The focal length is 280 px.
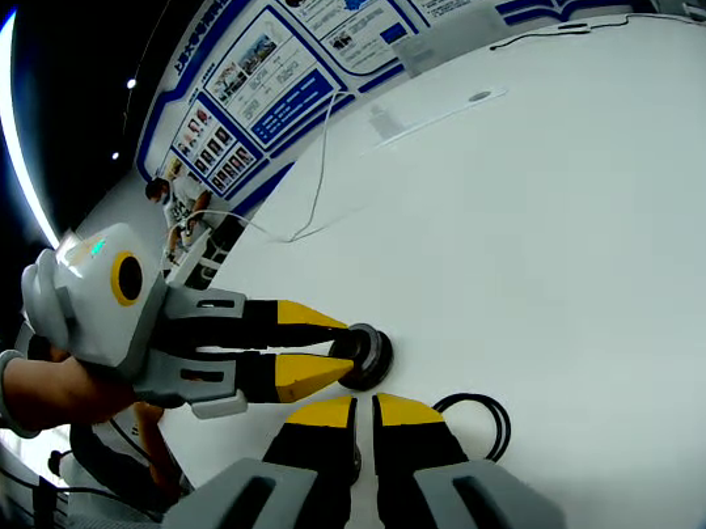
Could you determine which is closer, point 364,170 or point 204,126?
point 364,170

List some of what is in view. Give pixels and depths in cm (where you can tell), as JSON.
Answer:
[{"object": "held wheel", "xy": [367, 351], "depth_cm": 16.5}, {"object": "loose black rubber ring", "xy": [476, 423]}]

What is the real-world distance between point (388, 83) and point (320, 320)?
2.23 m

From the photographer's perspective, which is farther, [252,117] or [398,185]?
[252,117]

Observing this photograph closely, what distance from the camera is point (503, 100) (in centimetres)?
30.5

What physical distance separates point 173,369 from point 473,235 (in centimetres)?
22.1

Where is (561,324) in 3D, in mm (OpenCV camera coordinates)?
(107, 31, 112)

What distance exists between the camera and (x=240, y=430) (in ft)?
0.73

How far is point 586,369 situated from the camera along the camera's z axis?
0.09 m

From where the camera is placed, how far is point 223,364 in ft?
0.45

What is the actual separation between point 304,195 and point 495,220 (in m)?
0.45

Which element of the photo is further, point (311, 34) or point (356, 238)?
point (311, 34)

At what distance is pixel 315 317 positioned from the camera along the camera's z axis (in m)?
0.17

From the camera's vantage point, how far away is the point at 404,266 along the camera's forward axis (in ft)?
0.74

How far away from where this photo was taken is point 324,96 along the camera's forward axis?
2057 millimetres

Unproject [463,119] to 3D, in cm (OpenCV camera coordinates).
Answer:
(15.9, -21.3, 34.3)

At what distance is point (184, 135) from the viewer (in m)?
2.76

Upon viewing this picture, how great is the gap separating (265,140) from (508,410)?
3.00m
